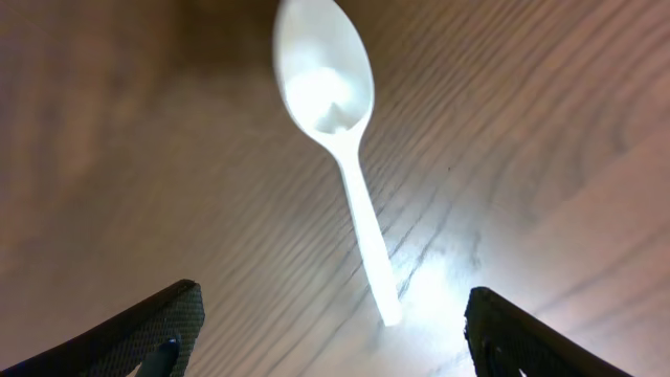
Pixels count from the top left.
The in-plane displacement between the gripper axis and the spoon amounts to 0.5 centimeters to the left and 5.9 centimeters up.
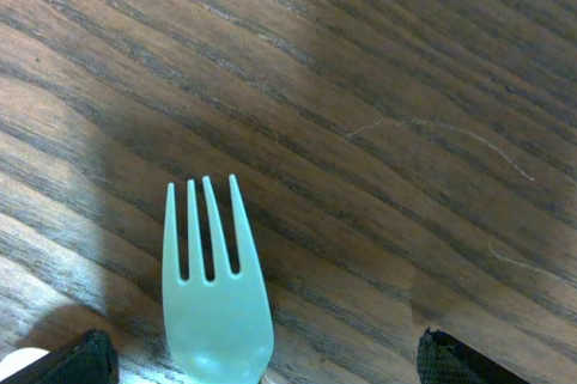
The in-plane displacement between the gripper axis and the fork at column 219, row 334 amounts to 0.9 centimeters to the left and 0.6 centimeters up.
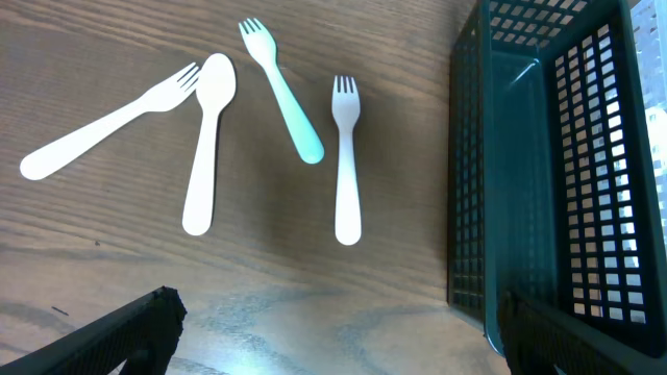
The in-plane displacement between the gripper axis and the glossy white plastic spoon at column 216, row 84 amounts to 10.8 centimeters to the left and 2.2 centimeters up.
